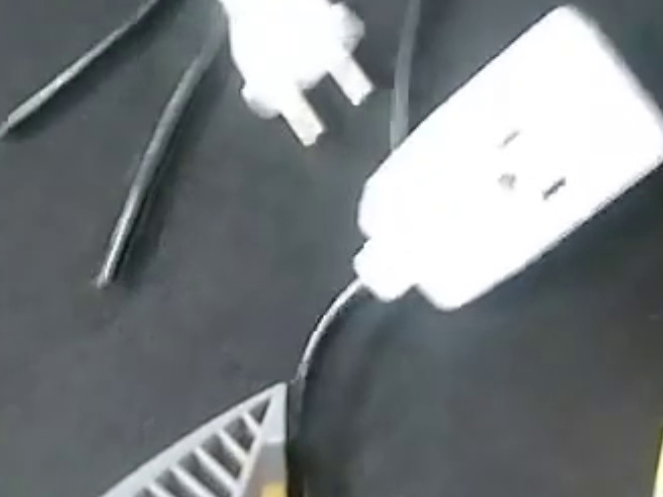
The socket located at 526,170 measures 3.3 centimeters across.
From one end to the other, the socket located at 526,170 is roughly 6.3 centimeters.
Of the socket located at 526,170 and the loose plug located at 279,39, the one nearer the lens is the socket.
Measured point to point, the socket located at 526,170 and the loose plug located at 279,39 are 6.2 centimeters apart.
